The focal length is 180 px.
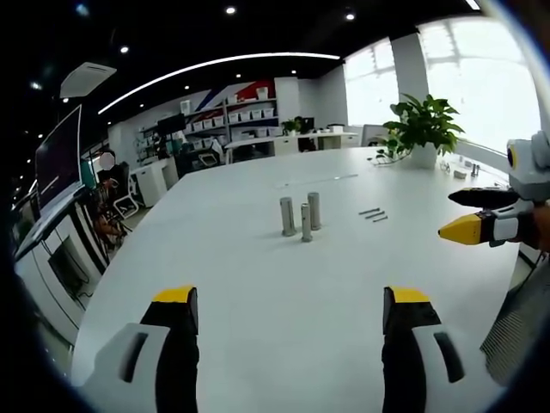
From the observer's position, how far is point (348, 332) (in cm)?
14.2

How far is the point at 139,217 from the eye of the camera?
7.771 ft

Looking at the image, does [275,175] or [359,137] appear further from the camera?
[359,137]

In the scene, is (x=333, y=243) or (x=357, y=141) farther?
(x=357, y=141)

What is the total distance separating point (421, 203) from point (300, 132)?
3.51m

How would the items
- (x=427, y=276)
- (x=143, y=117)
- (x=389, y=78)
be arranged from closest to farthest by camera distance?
(x=427, y=276) → (x=389, y=78) → (x=143, y=117)

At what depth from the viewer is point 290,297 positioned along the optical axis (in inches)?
7.66

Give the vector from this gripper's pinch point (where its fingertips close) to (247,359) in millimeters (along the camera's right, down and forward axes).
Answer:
(-40, 81, 10)

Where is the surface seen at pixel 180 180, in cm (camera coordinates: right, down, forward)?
(-56.0, -15.7, 84.1)

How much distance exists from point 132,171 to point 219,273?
378.5cm

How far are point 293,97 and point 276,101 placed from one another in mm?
561

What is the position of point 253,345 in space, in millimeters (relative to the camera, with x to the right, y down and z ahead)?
(-33, 132, 140)

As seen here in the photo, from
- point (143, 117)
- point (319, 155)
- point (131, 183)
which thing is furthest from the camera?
point (143, 117)

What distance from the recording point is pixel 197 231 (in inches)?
13.70

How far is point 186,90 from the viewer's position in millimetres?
4029

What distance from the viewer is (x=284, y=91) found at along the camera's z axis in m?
4.76

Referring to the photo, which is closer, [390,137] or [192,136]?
[390,137]

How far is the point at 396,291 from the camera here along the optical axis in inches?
3.18

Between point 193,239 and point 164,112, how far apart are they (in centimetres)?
592.4

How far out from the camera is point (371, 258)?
234 millimetres

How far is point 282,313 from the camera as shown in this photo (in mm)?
174

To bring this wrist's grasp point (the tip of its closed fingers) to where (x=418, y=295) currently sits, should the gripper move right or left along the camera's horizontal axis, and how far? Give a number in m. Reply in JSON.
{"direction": "right", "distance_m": 0.073}

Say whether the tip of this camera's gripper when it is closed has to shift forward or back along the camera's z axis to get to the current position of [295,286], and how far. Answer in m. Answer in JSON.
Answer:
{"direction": "forward", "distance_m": 0.094}

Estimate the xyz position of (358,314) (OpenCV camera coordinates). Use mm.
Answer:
(77, 111, 159)

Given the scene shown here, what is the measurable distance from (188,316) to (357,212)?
1.150ft

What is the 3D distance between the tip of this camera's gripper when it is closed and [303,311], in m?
0.08

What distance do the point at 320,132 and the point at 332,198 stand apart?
3.57 meters
